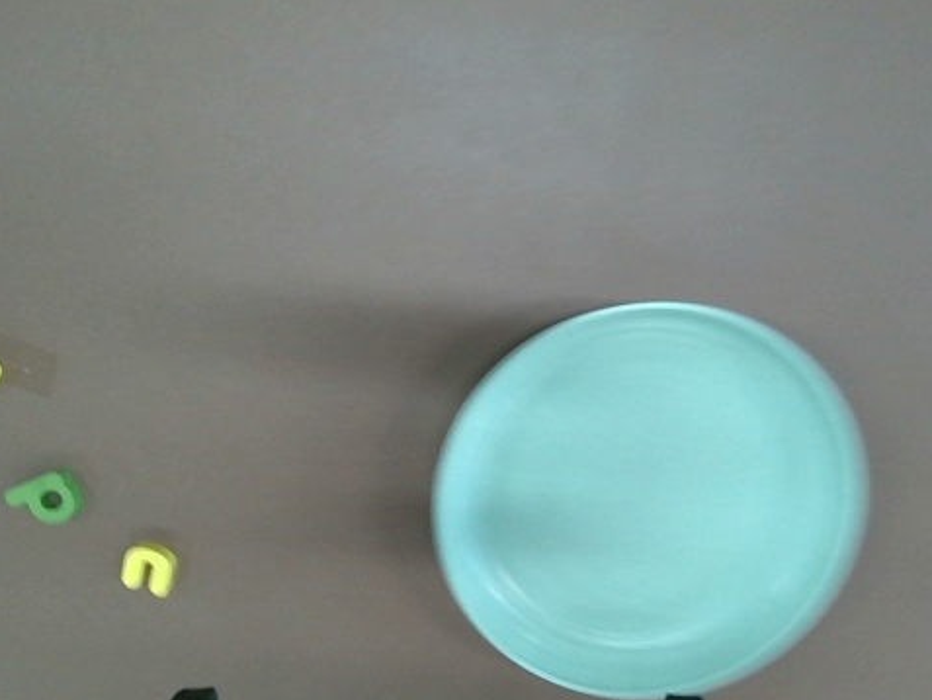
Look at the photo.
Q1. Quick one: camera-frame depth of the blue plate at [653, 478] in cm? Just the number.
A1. 37.1

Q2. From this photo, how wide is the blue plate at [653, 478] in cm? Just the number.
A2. 20.2

